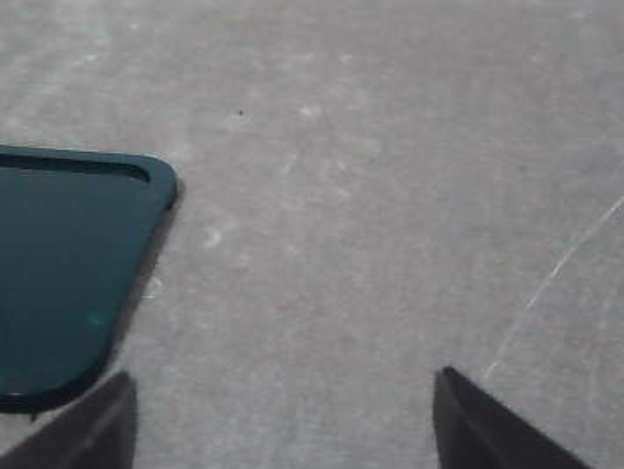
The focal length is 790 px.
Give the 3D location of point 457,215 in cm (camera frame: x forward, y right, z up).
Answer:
(38.3, 7.0, 0.9)

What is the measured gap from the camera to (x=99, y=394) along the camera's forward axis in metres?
0.112

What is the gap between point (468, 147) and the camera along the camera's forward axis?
0.441 metres

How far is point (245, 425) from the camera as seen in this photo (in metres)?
0.270

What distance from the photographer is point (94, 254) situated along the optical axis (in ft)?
1.100

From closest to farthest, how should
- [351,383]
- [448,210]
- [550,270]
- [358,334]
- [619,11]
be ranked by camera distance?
[351,383] < [358,334] < [550,270] < [448,210] < [619,11]

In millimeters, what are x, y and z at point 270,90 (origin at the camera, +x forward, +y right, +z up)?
(488, -26, 89)

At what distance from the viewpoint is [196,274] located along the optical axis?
1.099ft

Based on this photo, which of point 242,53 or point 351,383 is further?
point 242,53

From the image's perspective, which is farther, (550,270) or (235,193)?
(235,193)

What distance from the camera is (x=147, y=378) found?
28.4 centimetres

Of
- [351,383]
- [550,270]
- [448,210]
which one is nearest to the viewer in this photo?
[351,383]

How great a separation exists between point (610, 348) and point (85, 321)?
0.201m

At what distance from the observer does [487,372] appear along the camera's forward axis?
0.298 m

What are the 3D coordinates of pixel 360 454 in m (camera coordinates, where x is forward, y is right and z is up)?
(0.264, 0.016, -0.072)

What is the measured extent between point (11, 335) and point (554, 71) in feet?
1.293

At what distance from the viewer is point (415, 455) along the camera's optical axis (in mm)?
264

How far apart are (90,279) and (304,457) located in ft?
0.392

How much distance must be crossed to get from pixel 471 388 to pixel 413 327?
0.202 metres

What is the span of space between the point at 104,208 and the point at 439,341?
16.3cm

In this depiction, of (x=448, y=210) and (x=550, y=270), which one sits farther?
(x=448, y=210)

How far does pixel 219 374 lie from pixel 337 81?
0.873 ft

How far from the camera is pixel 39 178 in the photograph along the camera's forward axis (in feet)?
1.249
